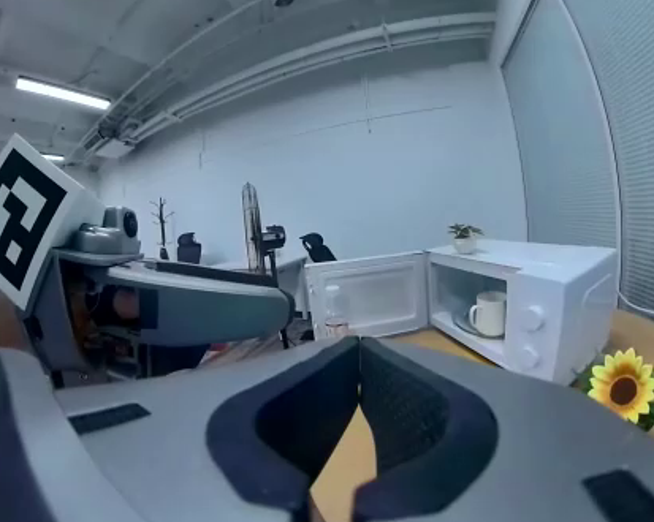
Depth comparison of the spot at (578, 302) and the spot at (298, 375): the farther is the spot at (578, 302).
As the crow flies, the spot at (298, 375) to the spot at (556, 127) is 1.84 m.
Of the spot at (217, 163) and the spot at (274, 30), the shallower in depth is the spot at (274, 30).
